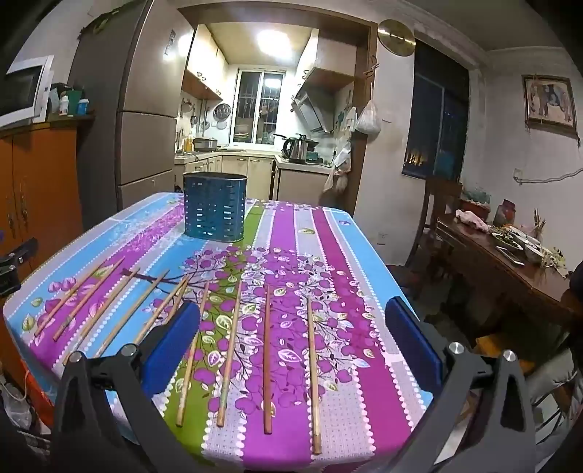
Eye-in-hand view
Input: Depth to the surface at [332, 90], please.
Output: roughly 200 cm
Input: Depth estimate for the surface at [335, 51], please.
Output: roughly 136 cm
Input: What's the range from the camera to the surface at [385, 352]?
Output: roughly 25 cm
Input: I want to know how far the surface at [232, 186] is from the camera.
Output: roughly 44 cm
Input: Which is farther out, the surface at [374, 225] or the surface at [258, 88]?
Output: the surface at [258, 88]
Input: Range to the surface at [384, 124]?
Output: roughly 140 cm
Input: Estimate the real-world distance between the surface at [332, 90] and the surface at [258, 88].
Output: roughly 172 cm
